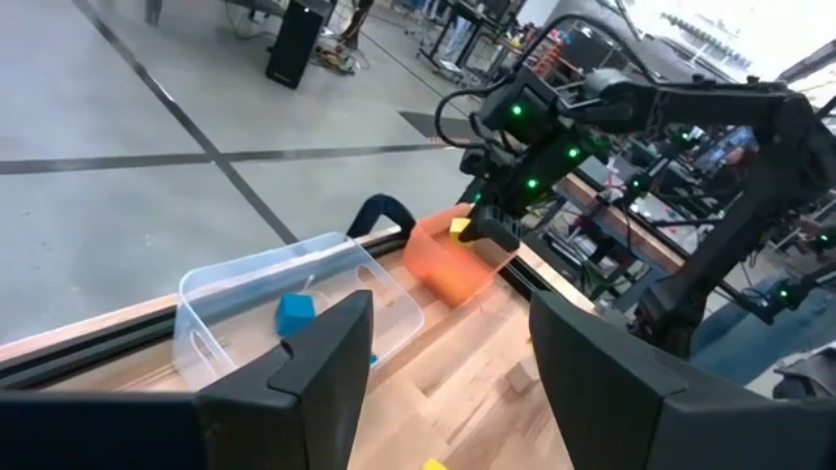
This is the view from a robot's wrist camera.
[request] How far would the fingers have to move in a straight line to touch the blue block at (294, 311)?
[reply] 330 mm
